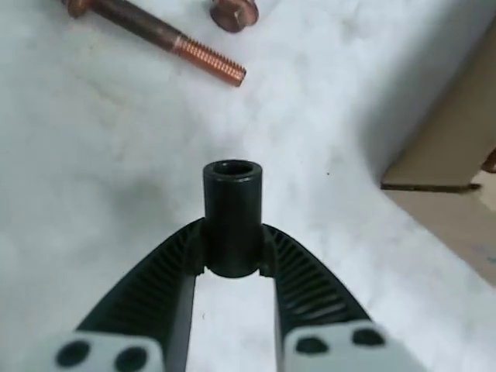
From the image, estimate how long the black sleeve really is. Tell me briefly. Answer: 0.041 metres.
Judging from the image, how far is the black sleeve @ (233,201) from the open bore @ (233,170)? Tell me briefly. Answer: 0.016 metres or so.
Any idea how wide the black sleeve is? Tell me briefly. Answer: roughly 0.020 metres
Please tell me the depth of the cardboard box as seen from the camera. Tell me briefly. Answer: 0.113 metres.
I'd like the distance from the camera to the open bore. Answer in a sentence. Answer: That's 0.125 metres.
